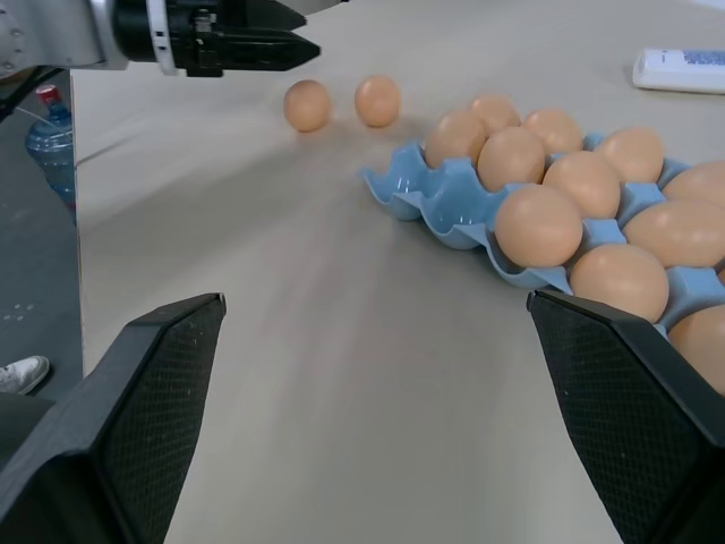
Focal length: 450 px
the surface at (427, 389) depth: 8.2 in.
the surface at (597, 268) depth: 7.9 in.
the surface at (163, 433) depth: 2.8 in.
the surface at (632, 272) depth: 7.6 in.
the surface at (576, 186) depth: 9.5 in.
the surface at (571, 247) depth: 8.4 in.
